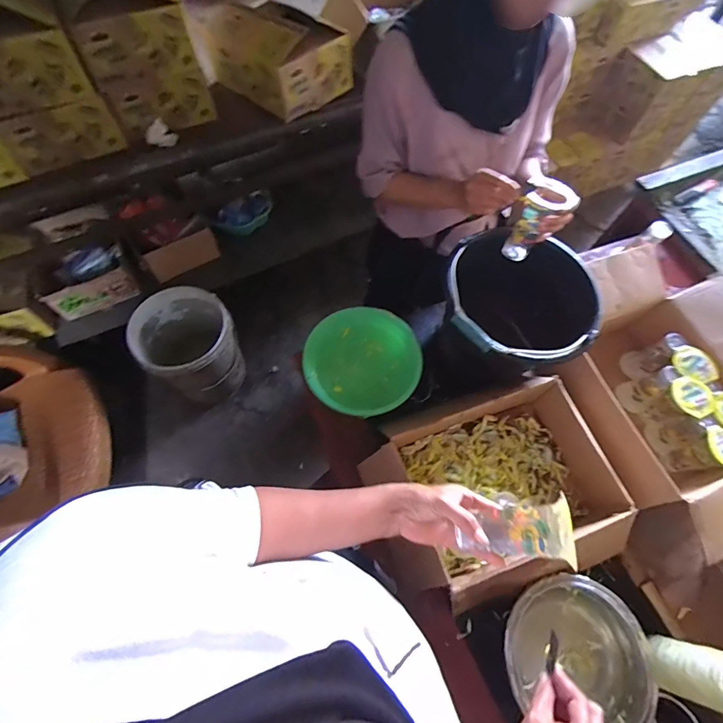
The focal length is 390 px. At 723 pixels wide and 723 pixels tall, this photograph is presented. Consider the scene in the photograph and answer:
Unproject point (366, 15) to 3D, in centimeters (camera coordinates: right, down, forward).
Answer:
(1.4, -90.9, 103.3)

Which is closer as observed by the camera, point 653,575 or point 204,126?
point 653,575

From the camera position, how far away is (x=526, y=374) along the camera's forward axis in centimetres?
82.9

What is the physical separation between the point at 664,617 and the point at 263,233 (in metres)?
1.521

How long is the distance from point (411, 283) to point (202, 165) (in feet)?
2.165

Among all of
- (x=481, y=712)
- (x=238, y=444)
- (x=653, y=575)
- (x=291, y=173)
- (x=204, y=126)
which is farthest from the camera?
(x=238, y=444)

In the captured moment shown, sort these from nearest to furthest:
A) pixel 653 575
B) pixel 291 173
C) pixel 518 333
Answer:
pixel 653 575 < pixel 518 333 < pixel 291 173

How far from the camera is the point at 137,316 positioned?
127.2cm

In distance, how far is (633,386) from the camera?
2.743 ft

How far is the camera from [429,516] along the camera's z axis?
46.4 cm

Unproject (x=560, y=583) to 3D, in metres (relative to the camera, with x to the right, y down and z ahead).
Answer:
(0.334, 0.373, 0.660)

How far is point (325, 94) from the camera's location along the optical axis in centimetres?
109.2

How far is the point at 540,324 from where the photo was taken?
918mm

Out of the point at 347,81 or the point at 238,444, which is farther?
the point at 238,444

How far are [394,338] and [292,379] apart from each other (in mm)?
808

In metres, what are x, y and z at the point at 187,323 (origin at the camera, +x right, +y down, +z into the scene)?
(-0.613, -0.134, 1.387)

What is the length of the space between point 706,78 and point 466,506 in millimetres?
1927

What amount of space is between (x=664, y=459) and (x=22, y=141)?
145.5 centimetres

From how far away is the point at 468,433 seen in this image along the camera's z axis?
0.790 m

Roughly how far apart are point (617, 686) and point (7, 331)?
158.7 centimetres

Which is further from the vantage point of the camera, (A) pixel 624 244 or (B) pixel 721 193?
(B) pixel 721 193

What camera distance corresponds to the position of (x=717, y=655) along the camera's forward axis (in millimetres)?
571

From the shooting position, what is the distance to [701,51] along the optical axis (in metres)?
1.563
